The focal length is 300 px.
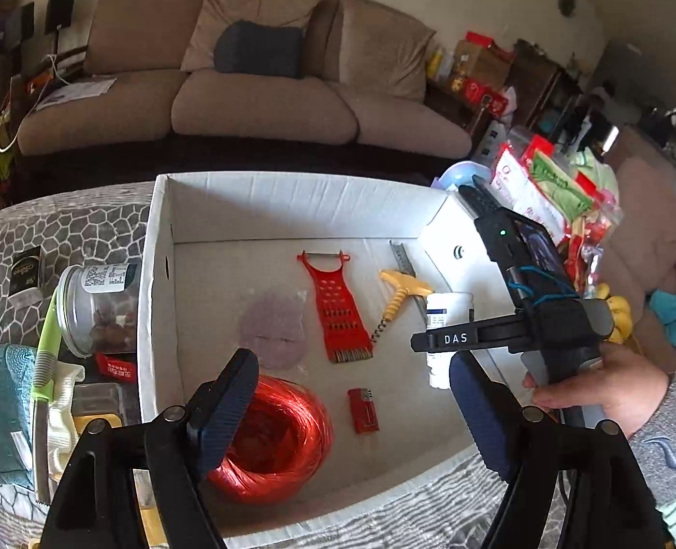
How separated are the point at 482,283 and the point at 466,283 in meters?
0.03

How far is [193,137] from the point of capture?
752 mm

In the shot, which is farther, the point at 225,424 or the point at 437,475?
the point at 437,475

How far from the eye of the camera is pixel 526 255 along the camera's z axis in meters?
0.16

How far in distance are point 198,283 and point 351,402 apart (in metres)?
0.20

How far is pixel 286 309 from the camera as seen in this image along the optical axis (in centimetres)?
31.5

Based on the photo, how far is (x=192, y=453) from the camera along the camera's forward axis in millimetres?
64

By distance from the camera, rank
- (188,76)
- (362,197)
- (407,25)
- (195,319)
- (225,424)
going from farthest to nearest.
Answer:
(407,25)
(188,76)
(362,197)
(195,319)
(225,424)

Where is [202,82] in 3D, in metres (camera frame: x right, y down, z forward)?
(-0.468, -0.648, 0.783)

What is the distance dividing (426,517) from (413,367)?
169mm

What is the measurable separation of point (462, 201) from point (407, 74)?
4.053 feet

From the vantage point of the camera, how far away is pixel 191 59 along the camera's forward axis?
86.6 centimetres

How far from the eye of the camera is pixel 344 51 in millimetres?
1108

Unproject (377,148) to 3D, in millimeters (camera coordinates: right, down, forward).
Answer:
(141, -467, 1032)

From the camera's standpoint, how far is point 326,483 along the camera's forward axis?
0.21m

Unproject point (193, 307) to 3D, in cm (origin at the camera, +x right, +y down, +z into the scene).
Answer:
(-14.9, 3.4, 28.0)

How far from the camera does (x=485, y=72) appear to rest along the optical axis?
1.47 meters

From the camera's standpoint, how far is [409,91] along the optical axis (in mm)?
1288

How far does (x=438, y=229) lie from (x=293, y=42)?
3.473 ft

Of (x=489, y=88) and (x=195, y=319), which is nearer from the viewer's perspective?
(x=195, y=319)

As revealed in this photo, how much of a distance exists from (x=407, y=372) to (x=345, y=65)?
137.1cm

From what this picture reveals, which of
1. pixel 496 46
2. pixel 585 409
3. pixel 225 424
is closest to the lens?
pixel 225 424

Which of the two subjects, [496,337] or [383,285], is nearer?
[496,337]
